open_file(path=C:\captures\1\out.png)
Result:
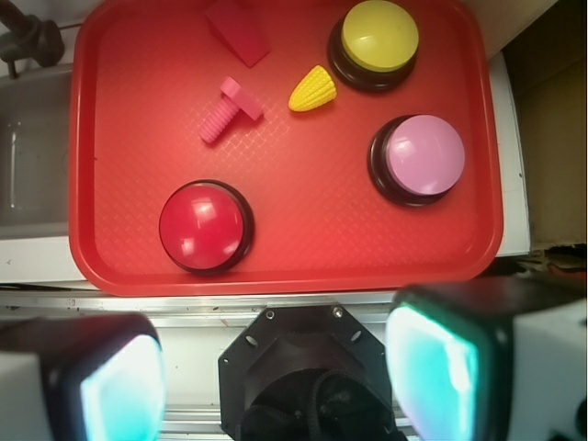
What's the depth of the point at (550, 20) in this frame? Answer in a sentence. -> The z-distance from the camera to the point at (550, 20) is 25.4 cm.
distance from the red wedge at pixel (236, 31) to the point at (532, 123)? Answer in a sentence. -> The red wedge at pixel (236, 31) and the point at (532, 123) sit about 32.1 cm from each other.
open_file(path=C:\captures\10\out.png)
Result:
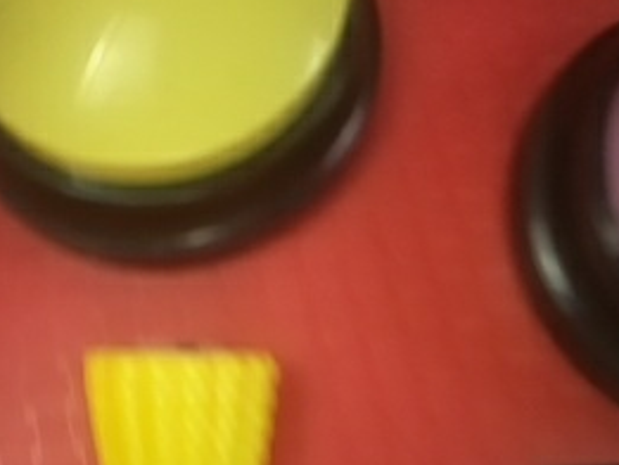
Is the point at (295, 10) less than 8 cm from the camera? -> no
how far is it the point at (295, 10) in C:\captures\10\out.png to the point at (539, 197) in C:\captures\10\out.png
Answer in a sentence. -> Measured point to point, the point at (295, 10) in C:\captures\10\out.png and the point at (539, 197) in C:\captures\10\out.png are 5.8 cm apart.
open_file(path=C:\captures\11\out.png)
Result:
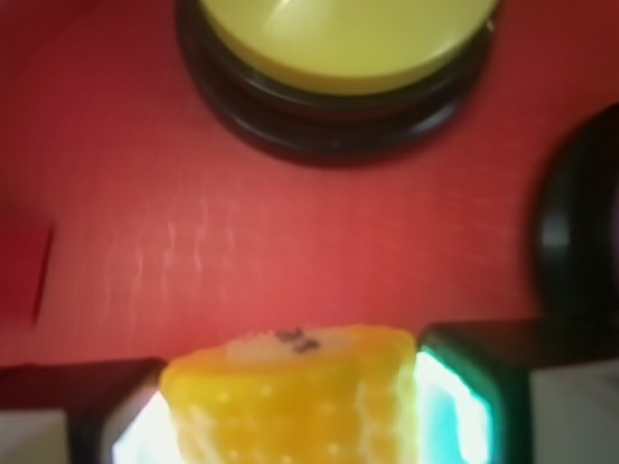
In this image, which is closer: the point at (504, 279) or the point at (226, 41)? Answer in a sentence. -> In this photo, of the point at (504, 279) and the point at (226, 41), the one closer to the camera is the point at (226, 41).
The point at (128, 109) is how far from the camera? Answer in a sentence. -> Seen from the camera, the point at (128, 109) lies at a depth of 11.2 cm.
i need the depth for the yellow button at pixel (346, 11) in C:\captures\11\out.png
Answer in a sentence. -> Measured from the camera, the yellow button at pixel (346, 11) in C:\captures\11\out.png is 8.1 cm away.
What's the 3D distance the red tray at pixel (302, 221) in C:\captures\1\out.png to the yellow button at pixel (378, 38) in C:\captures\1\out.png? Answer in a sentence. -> The distance from the red tray at pixel (302, 221) in C:\captures\1\out.png to the yellow button at pixel (378, 38) in C:\captures\1\out.png is 18.1 cm.
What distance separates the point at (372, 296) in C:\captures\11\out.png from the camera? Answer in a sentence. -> Seen from the camera, the point at (372, 296) in C:\captures\11\out.png lies at a depth of 10.9 cm.
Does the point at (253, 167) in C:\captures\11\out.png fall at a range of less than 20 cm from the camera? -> yes
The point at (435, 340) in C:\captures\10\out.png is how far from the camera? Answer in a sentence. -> In camera coordinates, the point at (435, 340) in C:\captures\10\out.png has a depth of 15.6 cm.
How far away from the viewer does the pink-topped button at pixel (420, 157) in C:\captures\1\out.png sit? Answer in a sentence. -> The depth at the pink-topped button at pixel (420, 157) in C:\captures\1\out.png is 26.1 cm.
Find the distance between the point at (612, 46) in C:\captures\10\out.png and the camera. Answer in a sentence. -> The point at (612, 46) in C:\captures\10\out.png has a depth from the camera of 16.0 cm.
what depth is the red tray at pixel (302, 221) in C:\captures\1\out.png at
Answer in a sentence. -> The distance between the lens and the red tray at pixel (302, 221) in C:\captures\1\out.png is 28.9 cm.
